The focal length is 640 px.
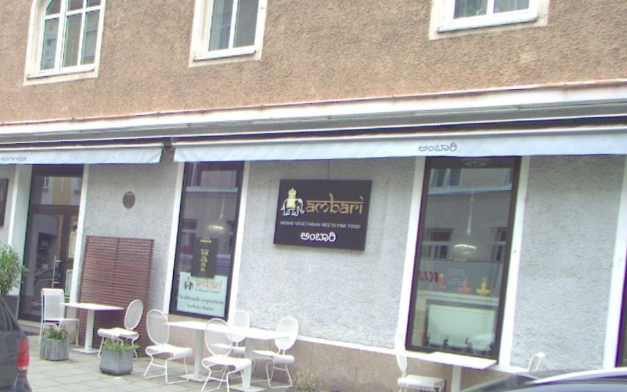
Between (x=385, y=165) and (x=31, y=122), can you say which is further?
(x=31, y=122)

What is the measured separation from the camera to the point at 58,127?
37.5 ft

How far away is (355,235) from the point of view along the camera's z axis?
349 inches

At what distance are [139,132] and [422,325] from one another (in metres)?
5.57

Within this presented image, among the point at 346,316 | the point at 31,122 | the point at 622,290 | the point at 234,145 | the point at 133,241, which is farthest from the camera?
the point at 31,122

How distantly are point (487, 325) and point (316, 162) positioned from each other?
10.1ft

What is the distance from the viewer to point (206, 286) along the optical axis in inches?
386

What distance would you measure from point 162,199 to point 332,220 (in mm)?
3066

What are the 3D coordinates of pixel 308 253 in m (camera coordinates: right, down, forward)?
(-0.09, 0.78, 9.17)

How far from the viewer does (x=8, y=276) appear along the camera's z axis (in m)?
9.55

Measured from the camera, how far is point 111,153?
34.7 feet

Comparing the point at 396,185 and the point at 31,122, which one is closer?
the point at 396,185

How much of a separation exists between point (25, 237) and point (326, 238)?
6610 mm

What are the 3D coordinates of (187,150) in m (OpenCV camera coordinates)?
(-1.97, -0.68, 9.94)

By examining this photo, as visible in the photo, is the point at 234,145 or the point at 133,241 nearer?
the point at 234,145

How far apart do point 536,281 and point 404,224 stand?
170cm

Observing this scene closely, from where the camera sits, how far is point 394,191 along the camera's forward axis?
29.0 feet

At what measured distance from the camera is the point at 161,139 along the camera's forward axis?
10.6 m

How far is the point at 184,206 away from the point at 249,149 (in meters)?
1.55

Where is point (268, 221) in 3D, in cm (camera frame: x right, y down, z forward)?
(-68, 36, 953)

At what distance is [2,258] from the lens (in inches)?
377

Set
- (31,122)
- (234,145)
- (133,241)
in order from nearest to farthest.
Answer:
(234,145)
(133,241)
(31,122)

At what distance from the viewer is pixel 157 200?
10.4 m
